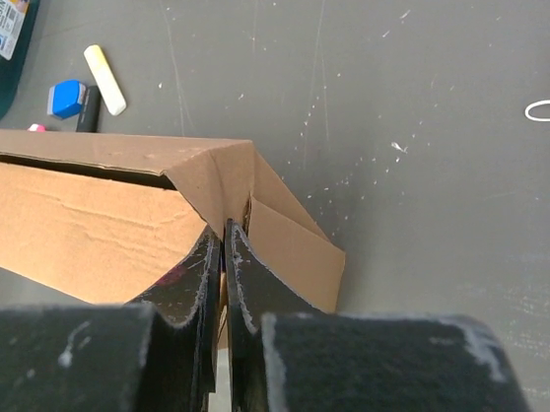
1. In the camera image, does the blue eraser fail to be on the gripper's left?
No.
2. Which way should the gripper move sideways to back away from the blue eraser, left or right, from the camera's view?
Right.
